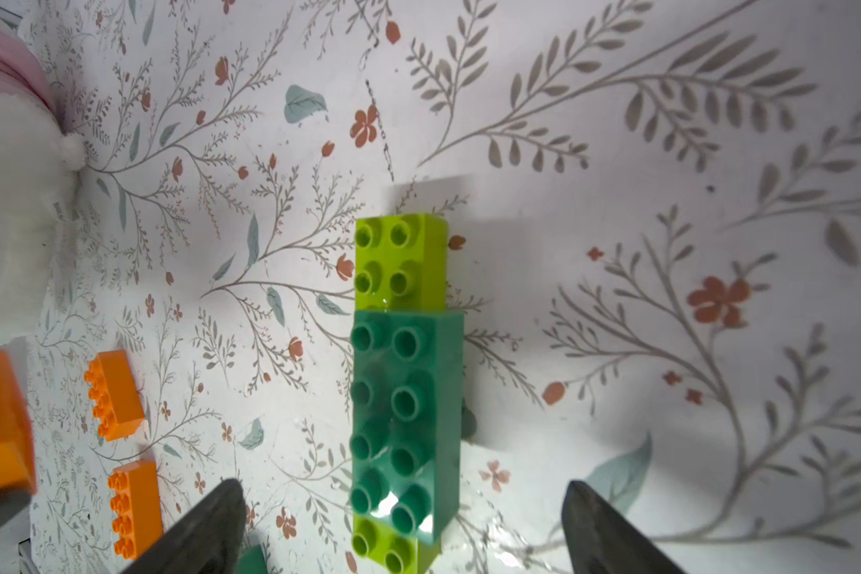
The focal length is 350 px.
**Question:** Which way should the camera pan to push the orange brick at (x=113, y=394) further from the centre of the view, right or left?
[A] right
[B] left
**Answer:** A

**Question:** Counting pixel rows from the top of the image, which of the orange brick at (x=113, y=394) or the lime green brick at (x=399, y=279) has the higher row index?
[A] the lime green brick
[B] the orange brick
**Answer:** B

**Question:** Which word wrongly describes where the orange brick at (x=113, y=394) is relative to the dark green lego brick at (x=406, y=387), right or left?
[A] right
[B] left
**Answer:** A

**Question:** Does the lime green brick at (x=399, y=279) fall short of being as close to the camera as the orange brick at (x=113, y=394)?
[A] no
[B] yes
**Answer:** A

